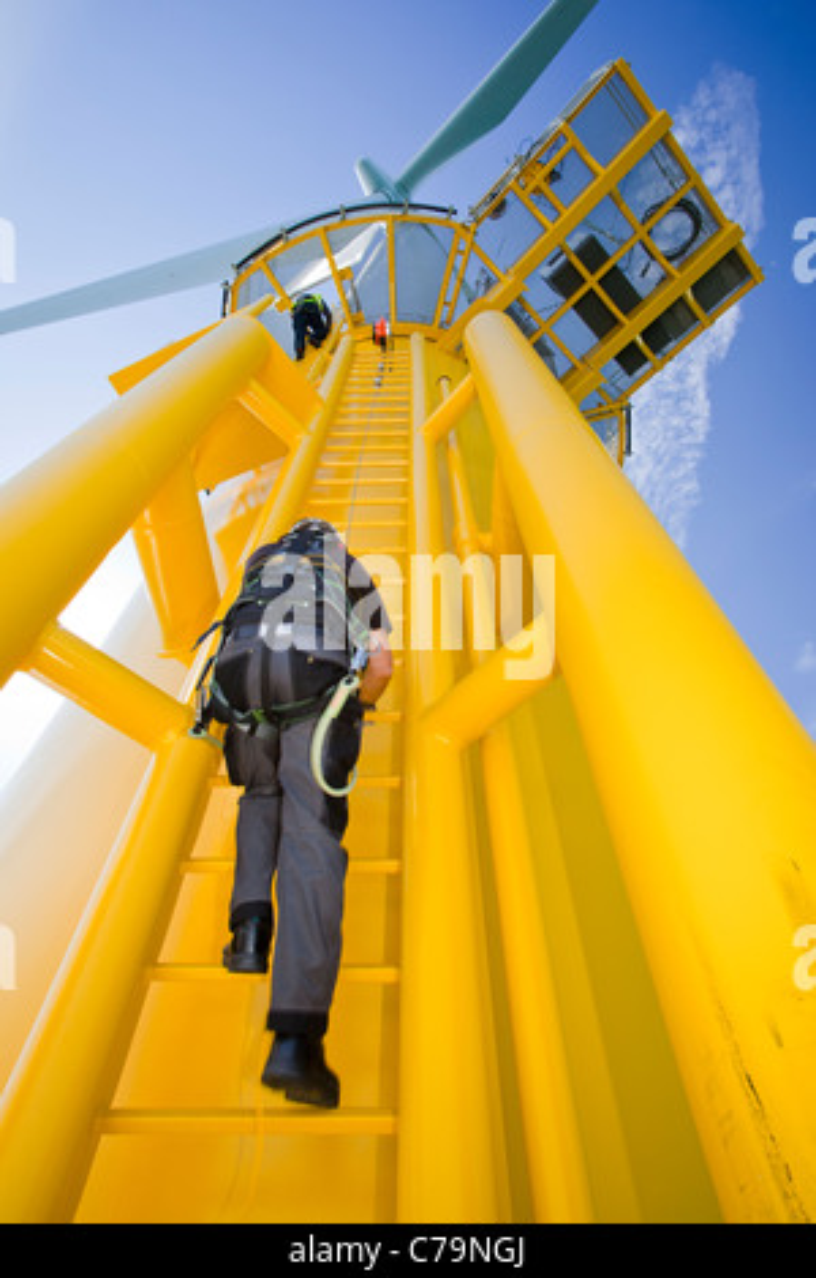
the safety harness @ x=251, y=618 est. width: 0.49 metres
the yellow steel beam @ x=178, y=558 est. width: 0.32 metres
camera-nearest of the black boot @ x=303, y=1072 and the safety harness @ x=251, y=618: The black boot
